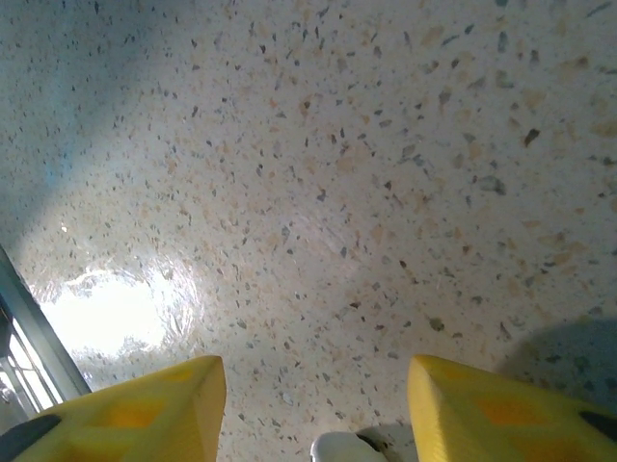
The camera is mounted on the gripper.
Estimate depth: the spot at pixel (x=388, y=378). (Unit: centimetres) 10.5
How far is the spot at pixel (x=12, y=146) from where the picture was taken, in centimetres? 22.9
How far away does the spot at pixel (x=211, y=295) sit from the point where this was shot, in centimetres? 14.3
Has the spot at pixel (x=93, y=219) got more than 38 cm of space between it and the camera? no
